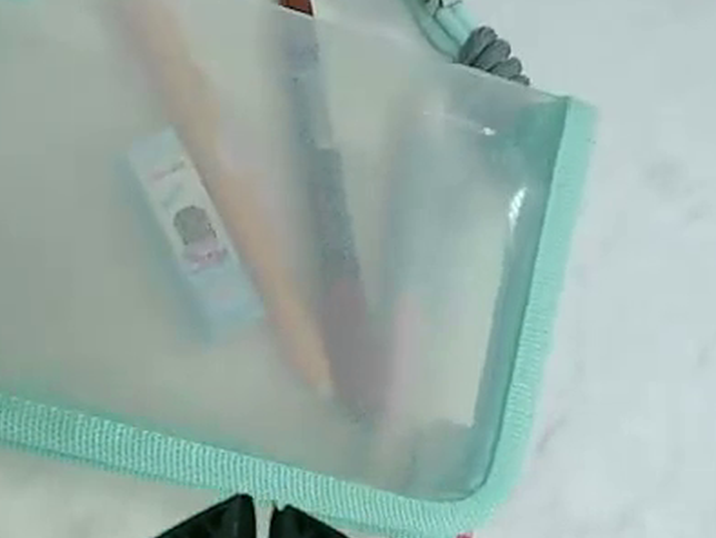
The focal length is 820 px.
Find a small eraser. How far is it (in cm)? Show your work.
Pixel: (202, 255)
Endpoints: (147, 138), (238, 326)
Size in pixels = sqrt((238 - 147)**2 + (326 - 138)**2) = 209 px
Real size ~ 6.1 cm
Depth = focal length * real size / size in pixels = 820 * 6.1 / 209 = 23.9 cm
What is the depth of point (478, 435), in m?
0.253
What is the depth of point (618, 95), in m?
0.298
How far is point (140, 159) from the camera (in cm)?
23.7
